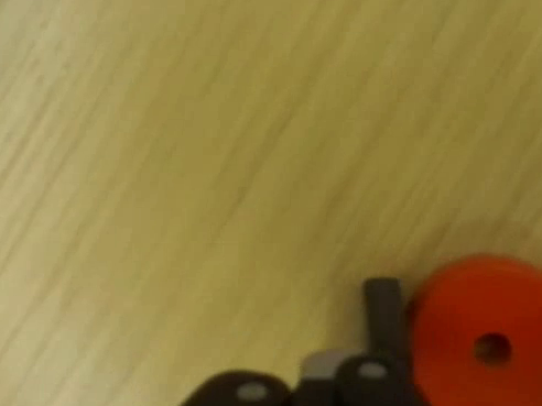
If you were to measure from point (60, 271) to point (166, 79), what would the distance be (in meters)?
0.046

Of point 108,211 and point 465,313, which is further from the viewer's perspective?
point 108,211

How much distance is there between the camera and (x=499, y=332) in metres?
0.152

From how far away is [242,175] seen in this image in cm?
16.8

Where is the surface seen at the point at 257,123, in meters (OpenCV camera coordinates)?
(-0.003, -0.016, 0.166)

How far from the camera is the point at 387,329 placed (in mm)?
142

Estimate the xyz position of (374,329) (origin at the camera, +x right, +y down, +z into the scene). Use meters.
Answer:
(0.019, 0.023, 0.144)

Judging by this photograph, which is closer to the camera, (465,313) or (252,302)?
(465,313)

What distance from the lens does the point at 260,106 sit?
6.52 inches

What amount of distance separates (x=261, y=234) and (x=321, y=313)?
2.1cm

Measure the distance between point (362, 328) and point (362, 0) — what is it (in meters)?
0.068

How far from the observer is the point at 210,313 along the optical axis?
17.3 cm

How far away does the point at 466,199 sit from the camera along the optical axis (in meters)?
0.165

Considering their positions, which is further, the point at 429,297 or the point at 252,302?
the point at 252,302

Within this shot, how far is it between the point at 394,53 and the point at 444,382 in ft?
0.217

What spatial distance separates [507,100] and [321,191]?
0.043 meters

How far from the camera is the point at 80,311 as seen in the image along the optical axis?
0.174 m

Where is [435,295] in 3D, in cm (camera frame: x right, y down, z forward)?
(3.1, 1.8, 15.1)

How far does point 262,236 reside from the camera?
16.9 cm

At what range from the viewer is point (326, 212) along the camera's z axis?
0.168m

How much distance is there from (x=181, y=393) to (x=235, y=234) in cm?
3.7
